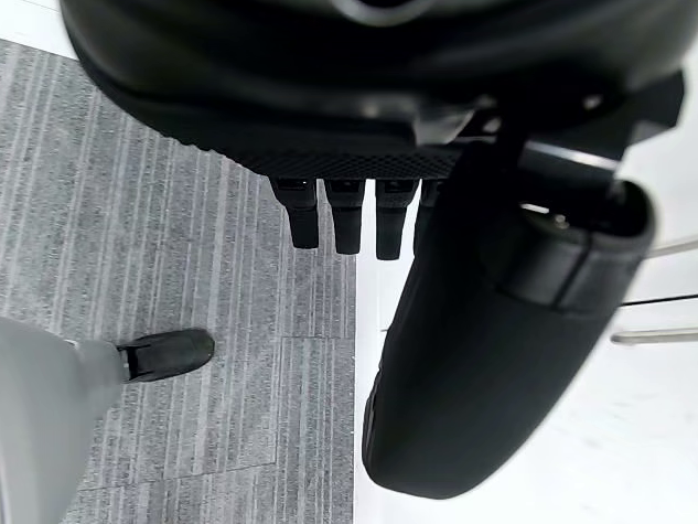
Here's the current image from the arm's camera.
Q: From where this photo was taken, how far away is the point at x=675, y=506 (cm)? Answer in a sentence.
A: From the viewpoint of this photo, the point at x=675, y=506 is 21.3 cm away.
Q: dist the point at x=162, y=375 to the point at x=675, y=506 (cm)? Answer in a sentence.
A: The point at x=162, y=375 and the point at x=675, y=506 sit about 60.1 cm from each other.
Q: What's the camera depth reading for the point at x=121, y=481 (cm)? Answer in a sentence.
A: The estimated depth of the point at x=121, y=481 from the camera is 48.3 cm.
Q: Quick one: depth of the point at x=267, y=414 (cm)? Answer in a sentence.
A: The point at x=267, y=414 lies at roughly 58.7 cm from the camera.
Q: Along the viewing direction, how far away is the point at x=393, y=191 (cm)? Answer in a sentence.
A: From where the picture was taken, the point at x=393, y=191 is about 11.7 cm away.
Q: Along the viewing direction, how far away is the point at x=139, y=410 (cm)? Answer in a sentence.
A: Relative to the camera, the point at x=139, y=410 sits at a depth of 51.2 cm.
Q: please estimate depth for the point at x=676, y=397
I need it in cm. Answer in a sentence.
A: Seen from the camera, the point at x=676, y=397 lies at a depth of 22.5 cm.
